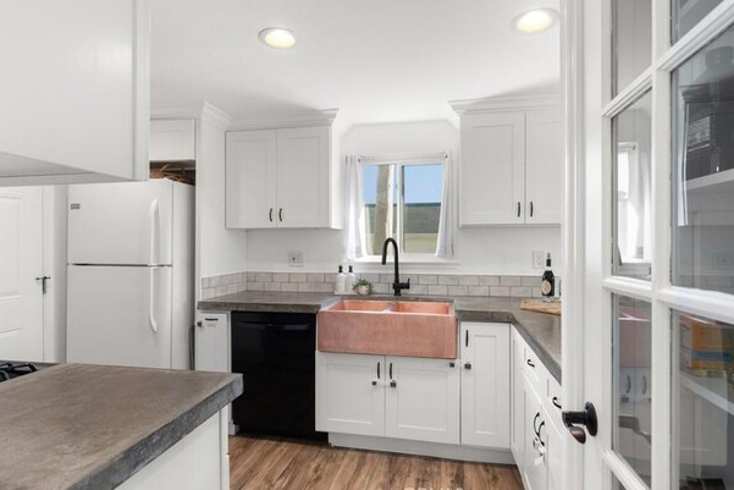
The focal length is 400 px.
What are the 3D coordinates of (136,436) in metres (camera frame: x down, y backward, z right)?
(0.35, -0.74, -0.42)

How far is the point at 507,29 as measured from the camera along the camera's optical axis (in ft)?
5.88

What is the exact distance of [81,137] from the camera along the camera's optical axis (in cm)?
67

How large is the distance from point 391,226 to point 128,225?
6.09ft

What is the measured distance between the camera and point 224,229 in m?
3.11

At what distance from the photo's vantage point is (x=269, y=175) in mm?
3067

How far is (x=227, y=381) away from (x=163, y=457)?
25cm

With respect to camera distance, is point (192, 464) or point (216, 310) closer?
point (192, 464)

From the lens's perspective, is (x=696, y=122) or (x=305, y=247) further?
(x=305, y=247)

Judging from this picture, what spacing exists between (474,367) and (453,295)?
2.49ft

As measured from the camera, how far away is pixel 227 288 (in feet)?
10.2

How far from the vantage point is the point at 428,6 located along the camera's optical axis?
163 centimetres

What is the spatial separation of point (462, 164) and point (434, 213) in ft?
1.86

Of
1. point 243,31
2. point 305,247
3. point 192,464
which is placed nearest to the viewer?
point 192,464

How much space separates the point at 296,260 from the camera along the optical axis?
333cm

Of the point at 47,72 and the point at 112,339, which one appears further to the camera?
the point at 112,339

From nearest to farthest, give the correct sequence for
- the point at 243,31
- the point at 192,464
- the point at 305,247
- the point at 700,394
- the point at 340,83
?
1. the point at 700,394
2. the point at 192,464
3. the point at 243,31
4. the point at 340,83
5. the point at 305,247

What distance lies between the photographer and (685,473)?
21.9 inches

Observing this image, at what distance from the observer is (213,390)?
996 mm

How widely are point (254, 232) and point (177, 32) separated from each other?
70.3 inches

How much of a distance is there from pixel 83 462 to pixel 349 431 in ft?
6.71

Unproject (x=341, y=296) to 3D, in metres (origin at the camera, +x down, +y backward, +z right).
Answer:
(0.39, -3.03, -0.19)

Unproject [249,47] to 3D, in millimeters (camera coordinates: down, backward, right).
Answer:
(-973, -1977, -575)
